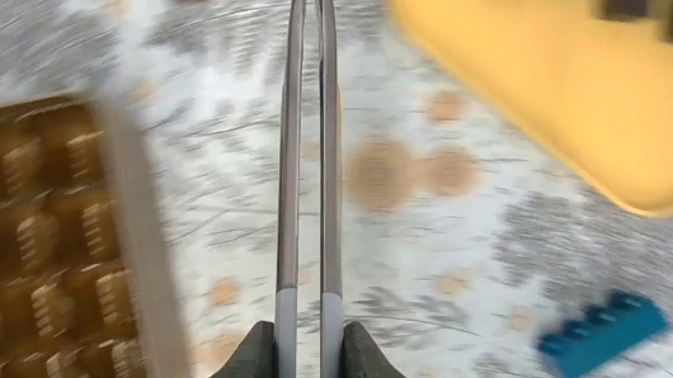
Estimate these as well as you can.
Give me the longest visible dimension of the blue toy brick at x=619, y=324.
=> approximately 6.5 centimetres
